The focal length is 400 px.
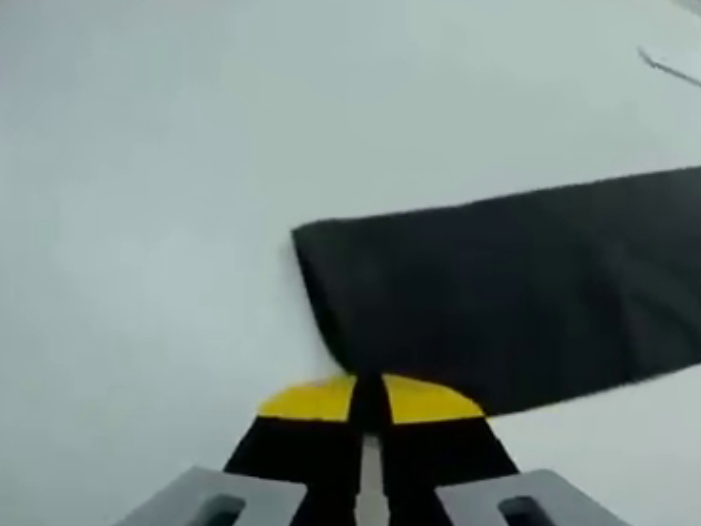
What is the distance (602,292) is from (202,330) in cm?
16.3

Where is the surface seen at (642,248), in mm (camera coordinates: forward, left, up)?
(164, -146, 2)

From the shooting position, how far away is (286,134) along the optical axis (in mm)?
226

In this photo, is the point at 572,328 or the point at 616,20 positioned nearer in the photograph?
the point at 572,328

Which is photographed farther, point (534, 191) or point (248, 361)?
point (534, 191)

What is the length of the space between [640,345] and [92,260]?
9.70 inches

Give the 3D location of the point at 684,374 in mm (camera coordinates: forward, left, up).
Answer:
(128, -144, -56)

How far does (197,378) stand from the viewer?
0.14 metres

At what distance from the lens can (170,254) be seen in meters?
0.17

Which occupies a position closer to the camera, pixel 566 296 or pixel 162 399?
pixel 162 399

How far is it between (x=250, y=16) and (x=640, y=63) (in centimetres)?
43.1

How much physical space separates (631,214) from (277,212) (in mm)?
185

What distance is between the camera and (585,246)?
0.16 m

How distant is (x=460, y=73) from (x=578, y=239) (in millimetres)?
177

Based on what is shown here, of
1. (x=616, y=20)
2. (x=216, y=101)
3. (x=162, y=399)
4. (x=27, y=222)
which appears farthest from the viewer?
(x=616, y=20)

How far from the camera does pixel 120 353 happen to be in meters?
0.14

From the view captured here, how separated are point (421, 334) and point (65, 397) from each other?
0.467 feet

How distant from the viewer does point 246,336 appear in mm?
147

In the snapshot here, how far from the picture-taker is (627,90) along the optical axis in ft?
0.91

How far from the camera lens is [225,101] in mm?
250

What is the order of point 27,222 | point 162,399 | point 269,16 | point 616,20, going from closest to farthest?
point 162,399, point 27,222, point 269,16, point 616,20

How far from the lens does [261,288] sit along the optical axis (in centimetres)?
16.0

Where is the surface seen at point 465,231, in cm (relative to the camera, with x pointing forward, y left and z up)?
(17.2, -5.0, 1.3)
